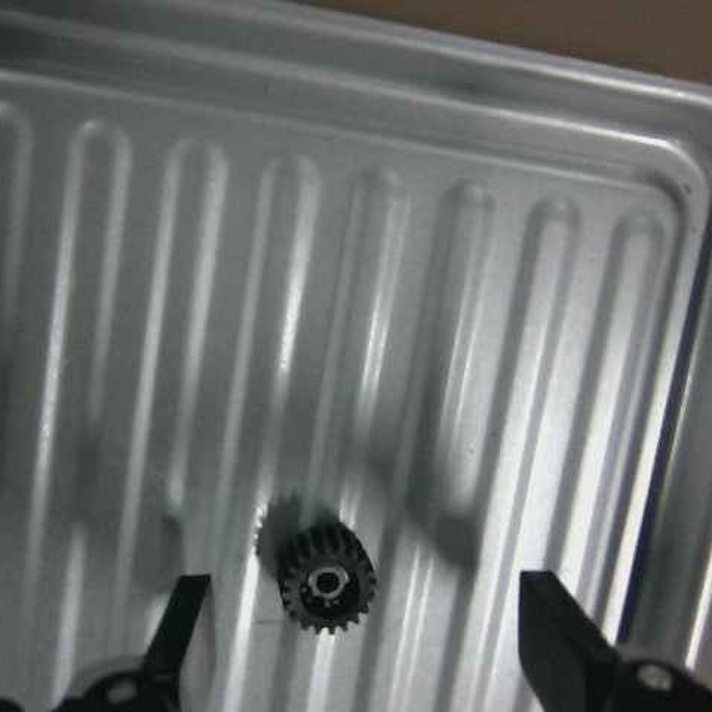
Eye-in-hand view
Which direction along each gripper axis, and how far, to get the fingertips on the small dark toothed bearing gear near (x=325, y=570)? 0.009 m left, 0.012 m up, 0.006 m back.
